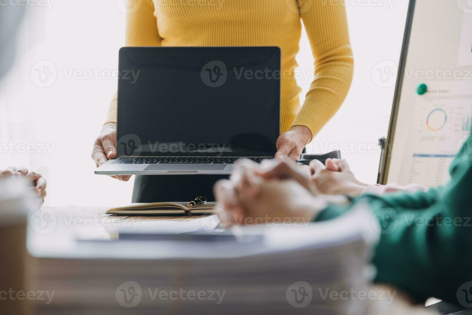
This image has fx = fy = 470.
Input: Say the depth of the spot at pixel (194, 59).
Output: 33.7 inches from the camera.
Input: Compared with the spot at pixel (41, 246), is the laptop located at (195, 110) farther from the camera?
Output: yep
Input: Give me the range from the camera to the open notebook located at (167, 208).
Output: I'd estimate 27.1 inches.
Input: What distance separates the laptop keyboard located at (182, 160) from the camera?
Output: Approximately 33.2 inches.
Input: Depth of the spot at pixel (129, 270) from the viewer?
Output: 13.7 inches from the camera.
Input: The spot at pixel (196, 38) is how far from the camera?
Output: That's 34.7 inches.
